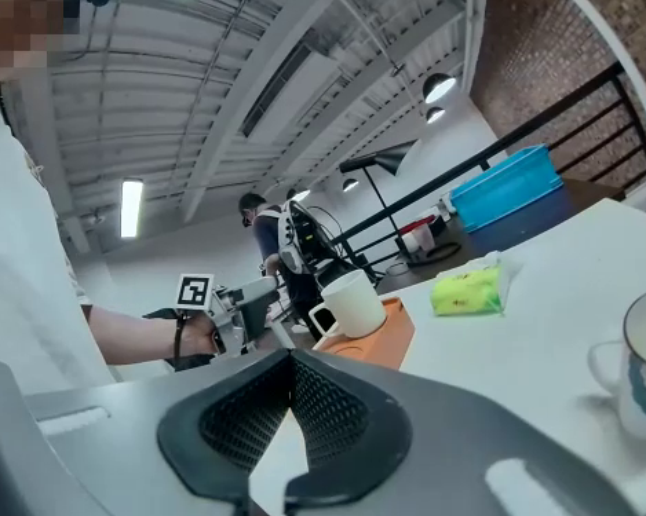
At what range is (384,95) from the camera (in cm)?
373.7

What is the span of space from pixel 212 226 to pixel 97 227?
7.484 ft

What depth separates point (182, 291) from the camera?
297 millimetres

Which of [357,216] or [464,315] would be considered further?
[357,216]

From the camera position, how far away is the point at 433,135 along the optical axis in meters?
4.478

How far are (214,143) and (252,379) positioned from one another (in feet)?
9.913

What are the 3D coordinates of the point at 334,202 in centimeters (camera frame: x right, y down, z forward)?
(32.9, -153.8, 575.3)

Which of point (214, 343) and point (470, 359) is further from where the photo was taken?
point (214, 343)

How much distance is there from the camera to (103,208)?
1.995 m

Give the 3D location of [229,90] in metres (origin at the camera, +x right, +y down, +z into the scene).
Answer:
(-1.009, -1.943, 1.817)

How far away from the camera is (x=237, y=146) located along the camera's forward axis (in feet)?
9.401

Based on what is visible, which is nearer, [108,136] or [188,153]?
[108,136]

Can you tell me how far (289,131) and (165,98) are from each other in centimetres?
227.9

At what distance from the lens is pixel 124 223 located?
1866mm

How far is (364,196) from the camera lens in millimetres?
5385

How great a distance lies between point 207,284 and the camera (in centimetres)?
31.3

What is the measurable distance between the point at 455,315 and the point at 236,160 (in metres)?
3.796
